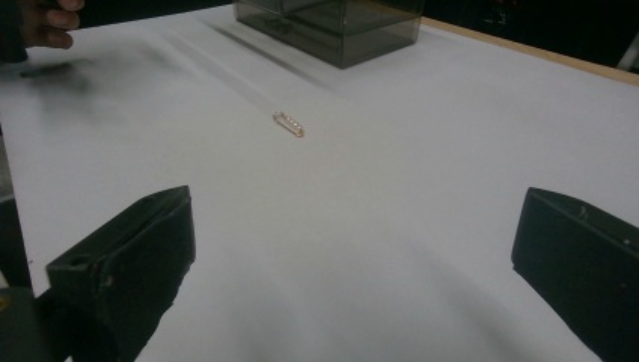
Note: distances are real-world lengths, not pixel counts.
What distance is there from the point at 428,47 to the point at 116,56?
0.38 metres

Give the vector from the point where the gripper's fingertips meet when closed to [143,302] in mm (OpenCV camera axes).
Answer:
(-45, 18, -45)

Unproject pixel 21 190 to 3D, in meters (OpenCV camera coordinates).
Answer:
(-0.200, 0.007, 0.219)

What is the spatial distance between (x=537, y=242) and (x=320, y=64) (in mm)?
335

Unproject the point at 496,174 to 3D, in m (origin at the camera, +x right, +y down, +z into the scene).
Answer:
(0.129, -0.005, 0.237)

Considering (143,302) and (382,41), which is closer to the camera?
(143,302)

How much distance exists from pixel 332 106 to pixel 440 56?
0.599 feet

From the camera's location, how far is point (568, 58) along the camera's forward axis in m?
0.40

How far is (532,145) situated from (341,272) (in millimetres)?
199

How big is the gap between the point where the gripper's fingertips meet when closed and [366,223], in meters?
0.09

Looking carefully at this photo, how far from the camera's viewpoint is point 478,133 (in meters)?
0.28

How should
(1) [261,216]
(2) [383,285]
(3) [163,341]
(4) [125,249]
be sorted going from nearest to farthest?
(4) [125,249]
(3) [163,341]
(2) [383,285]
(1) [261,216]

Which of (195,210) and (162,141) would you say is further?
(162,141)

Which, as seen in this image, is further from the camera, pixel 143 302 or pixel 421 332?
pixel 421 332

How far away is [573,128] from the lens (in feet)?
0.93

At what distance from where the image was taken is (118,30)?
455 millimetres

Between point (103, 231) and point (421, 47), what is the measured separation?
43.3 cm

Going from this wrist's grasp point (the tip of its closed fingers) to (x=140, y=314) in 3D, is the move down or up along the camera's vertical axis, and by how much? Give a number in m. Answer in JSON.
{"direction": "down", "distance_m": 0.021}

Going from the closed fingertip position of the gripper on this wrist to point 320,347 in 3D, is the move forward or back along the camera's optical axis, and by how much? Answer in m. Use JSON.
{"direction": "forward", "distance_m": 0.035}

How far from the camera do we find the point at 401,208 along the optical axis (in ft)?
0.69

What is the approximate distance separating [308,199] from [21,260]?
0.537ft

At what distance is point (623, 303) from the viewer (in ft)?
0.21

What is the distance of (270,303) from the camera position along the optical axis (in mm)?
162

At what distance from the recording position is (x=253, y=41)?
42.9cm

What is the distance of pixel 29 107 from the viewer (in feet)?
0.98

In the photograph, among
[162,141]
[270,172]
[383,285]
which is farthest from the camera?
[162,141]

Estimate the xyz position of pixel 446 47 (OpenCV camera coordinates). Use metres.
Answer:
(0.164, -0.171, 0.419)
